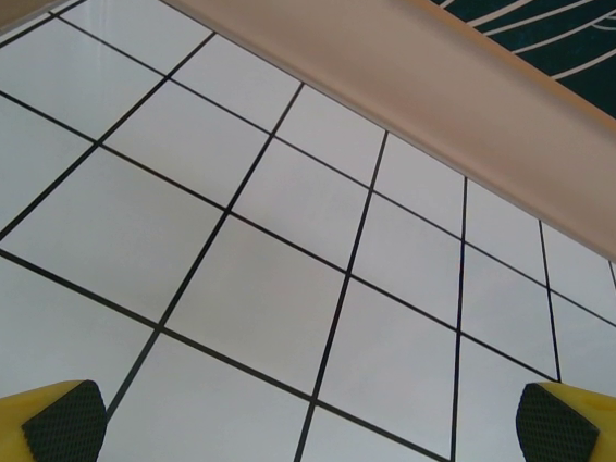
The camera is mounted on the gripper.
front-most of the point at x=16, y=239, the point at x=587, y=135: The point at x=16, y=239
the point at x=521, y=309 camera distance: 37.8 cm
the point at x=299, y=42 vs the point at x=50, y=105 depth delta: 15.4 cm
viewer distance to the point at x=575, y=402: 7.7 cm
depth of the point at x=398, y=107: 47.1 cm
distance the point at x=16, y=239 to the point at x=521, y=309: 38.5 cm
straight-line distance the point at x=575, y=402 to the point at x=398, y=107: 43.0 cm
